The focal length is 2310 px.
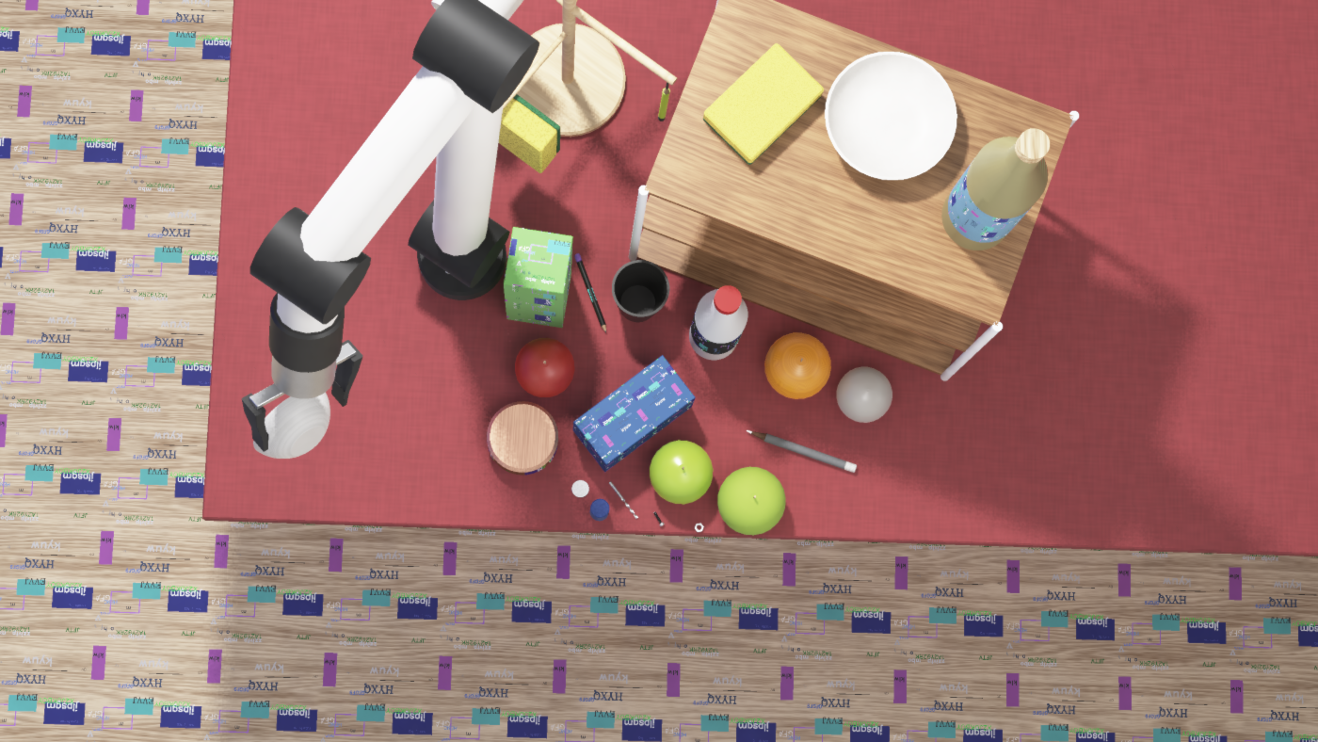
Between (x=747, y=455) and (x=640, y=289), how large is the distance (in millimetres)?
239

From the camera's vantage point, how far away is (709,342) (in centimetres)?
268.8

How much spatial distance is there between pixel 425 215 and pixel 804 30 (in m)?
0.489

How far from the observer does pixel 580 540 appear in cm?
350.1

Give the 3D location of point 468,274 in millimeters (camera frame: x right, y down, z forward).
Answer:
(-220, -111, 2664)

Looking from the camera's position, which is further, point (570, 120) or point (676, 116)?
point (570, 120)

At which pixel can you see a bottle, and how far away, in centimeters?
[718, 323], 262.7 centimeters

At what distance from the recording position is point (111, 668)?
3.438 m

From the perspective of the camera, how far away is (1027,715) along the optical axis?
3.490m

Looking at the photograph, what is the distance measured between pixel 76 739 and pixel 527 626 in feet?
2.249

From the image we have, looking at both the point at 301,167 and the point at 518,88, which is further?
the point at 301,167

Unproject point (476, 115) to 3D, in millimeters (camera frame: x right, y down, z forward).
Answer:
(-176, -247, 2231)

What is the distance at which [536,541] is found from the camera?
3498 mm

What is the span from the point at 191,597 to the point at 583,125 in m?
1.090

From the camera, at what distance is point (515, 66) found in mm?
2123

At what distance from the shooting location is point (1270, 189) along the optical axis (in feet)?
9.388

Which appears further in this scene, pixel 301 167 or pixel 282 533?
pixel 282 533

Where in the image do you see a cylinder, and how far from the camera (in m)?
[600, 509], 2.719 m

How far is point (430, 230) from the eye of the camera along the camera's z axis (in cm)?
265.8
